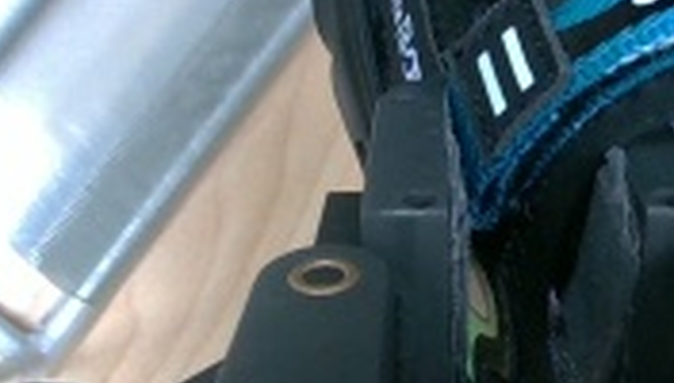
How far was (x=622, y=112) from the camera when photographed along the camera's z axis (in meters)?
0.090

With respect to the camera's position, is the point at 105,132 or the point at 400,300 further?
the point at 105,132

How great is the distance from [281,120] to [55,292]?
10.8 centimetres

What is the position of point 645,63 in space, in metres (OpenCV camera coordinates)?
(0.034, -0.014, 0.088)

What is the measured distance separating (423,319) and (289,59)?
0.261 meters

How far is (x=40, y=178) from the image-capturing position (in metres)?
0.337

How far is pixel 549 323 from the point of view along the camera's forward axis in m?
0.102

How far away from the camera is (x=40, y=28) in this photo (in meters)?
0.337

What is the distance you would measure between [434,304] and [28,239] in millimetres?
283

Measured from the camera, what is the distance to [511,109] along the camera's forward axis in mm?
95

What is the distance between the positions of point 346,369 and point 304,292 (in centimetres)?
1.2

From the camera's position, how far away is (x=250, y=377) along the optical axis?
6.8 centimetres

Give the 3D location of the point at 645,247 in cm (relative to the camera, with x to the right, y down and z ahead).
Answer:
(3.1, 0.6, 8.0)

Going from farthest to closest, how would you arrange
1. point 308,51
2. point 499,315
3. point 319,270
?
point 308,51 > point 499,315 > point 319,270

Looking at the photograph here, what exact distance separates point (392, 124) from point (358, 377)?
0.040 m

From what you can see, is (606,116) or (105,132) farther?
(105,132)

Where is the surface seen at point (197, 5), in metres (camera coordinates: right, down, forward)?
(-0.053, -0.073, 0.335)

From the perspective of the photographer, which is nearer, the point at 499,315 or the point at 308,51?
the point at 499,315

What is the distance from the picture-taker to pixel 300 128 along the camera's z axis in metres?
0.336

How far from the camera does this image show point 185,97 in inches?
13.16

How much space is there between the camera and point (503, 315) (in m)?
0.102

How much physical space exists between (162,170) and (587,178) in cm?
25.9

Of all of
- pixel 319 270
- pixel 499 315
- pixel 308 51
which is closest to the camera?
pixel 319 270
